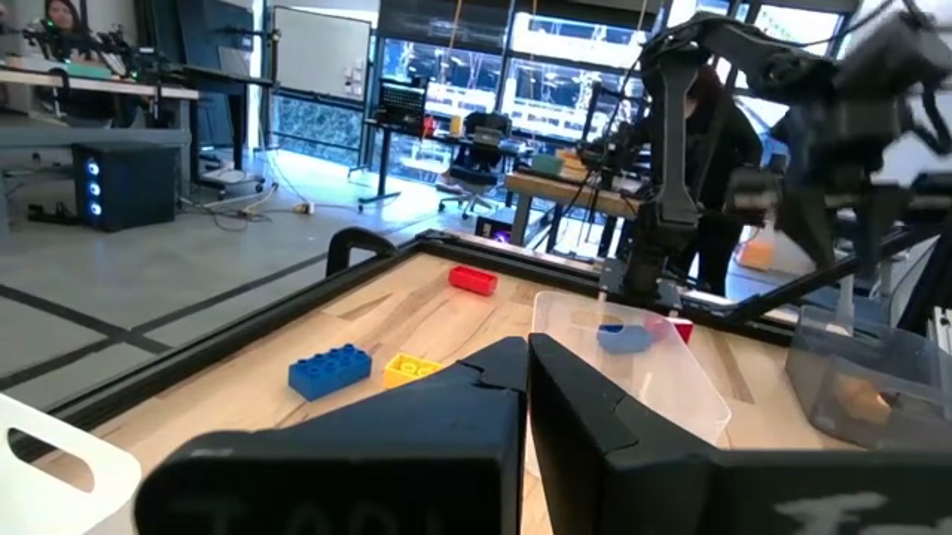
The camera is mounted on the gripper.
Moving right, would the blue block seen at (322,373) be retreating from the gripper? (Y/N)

N

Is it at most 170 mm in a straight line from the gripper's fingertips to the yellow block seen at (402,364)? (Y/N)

N

